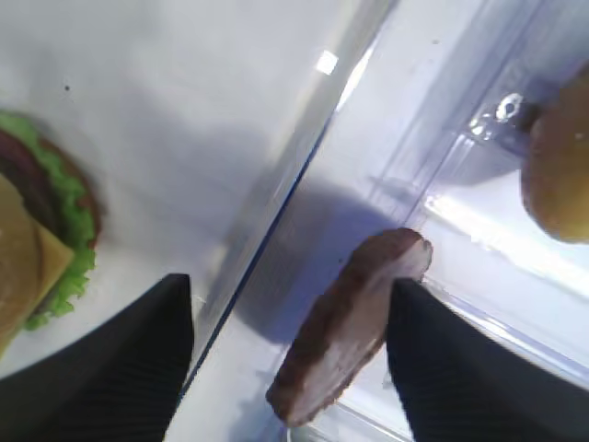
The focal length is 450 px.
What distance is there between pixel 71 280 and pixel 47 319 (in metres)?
0.030

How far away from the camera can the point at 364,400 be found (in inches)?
9.66

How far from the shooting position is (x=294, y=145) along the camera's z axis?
0.221 meters

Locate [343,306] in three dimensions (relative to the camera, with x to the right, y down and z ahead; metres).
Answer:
(0.016, 0.035, 0.157)

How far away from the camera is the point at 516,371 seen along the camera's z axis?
0.245ft

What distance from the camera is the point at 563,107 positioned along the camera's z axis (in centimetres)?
16.3

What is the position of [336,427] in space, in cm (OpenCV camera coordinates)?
(2.2, 12.2, 25.0)

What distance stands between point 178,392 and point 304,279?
0.133 m

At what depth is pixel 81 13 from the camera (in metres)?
0.219

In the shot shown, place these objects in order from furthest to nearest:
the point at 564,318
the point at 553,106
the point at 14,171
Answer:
the point at 564,318 → the point at 14,171 → the point at 553,106

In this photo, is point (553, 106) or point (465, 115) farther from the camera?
point (465, 115)

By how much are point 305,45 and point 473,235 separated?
0.122 metres

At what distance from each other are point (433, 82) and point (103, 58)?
15.9cm

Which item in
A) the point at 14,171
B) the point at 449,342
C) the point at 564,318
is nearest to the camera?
the point at 449,342

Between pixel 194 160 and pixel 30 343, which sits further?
pixel 30 343

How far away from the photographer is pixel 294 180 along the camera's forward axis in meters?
0.224

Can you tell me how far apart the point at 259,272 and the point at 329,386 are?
8.0 cm

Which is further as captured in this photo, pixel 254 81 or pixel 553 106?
pixel 254 81

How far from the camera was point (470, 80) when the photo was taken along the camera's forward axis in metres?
0.207

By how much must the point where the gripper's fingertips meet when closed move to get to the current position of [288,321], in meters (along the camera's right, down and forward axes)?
(-0.004, 0.037, 0.120)

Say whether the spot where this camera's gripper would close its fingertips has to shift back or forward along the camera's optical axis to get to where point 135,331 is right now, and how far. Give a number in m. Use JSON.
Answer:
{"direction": "back", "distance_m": 0.037}

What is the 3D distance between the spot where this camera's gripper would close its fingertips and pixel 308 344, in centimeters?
4.2

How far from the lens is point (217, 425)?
259mm

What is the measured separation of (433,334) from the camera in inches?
3.58

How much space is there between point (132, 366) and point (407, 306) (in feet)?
0.199

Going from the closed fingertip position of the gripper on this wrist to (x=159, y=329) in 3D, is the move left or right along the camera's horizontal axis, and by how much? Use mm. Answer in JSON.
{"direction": "left", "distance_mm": 28}

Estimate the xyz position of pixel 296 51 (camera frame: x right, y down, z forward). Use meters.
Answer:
(0.000, -0.073, 0.211)
